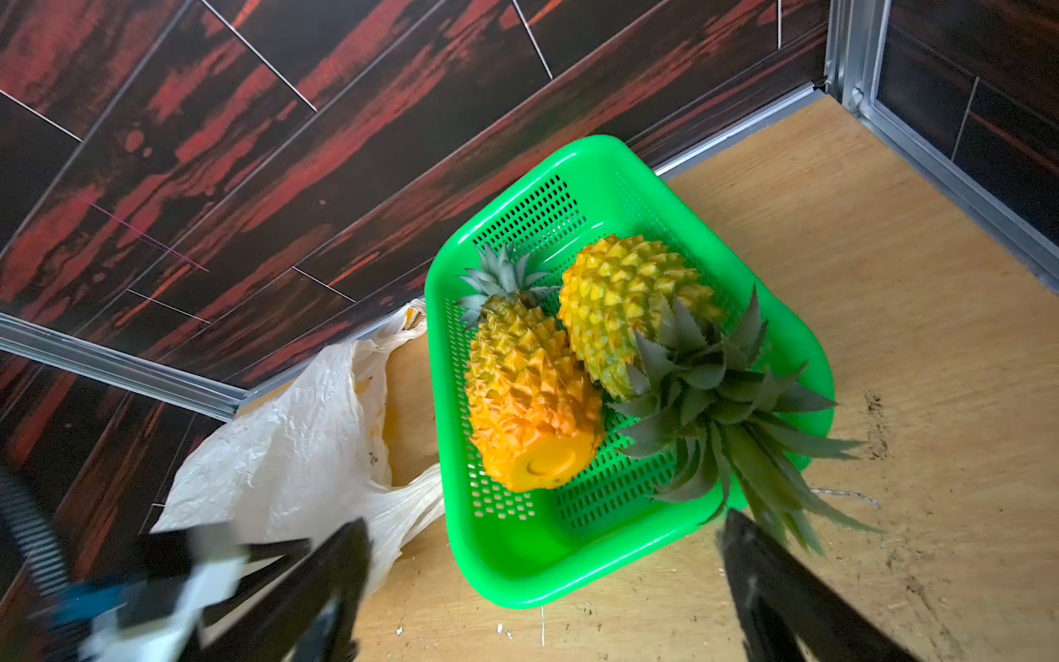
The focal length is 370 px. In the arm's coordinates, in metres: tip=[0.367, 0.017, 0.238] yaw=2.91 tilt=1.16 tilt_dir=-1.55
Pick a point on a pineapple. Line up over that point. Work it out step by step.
Pineapple: pixel (535, 401)
Where the gripper would land: (702, 590)
Gap right in the picture ≈ -0.070 m
Gap up in the picture ≈ 0.103 m
Picture right, in the arm's axes = (cos(yaw), sin(yaw)) = (cos(2.91), sin(2.91)) = (-0.973, 0.230)
Picture up, in the arm's axes = (-sin(yaw), cos(yaw)) = (-0.230, -0.973)
Move = gap right · picture right + gap up · picture up = -0.070 · (-0.973, 0.230) + 0.103 · (-0.230, -0.973) = (0.044, -0.116) m
Goal = tip + move = (0.367, 0.017) + (0.044, -0.116) = (0.411, -0.099) m
Length of the move = √(0.044² + (-0.116)²) = 0.124 m
Lined up before the move (within 0.02 m)? 0.124 ≥ 0.02, so no
